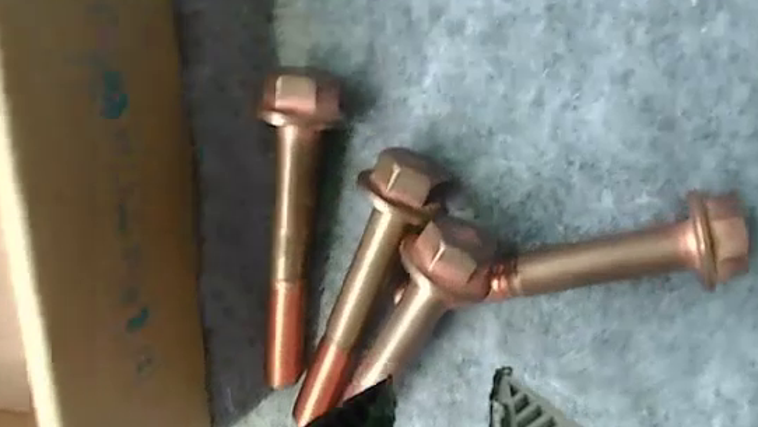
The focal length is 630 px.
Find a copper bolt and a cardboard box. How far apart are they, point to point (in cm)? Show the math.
Copper bolt: at (706, 245), depth ~ 12.2 cm
Cardboard box: at (98, 413), depth ~ 12.7 cm
Offset across the image ~ 12.4 cm
Depth offset = 12.7 - 12.2 = 0.5 cm
Total distance = sqrt(offset across the image**2 + depth offset**2) = sqrt(12.4**2 + 0.5**2) = 12.4 cm
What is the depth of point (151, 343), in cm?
14.3
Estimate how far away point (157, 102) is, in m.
0.137
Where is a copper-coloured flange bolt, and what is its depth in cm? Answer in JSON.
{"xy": [299, 102], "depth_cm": 12.7}
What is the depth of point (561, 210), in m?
0.138
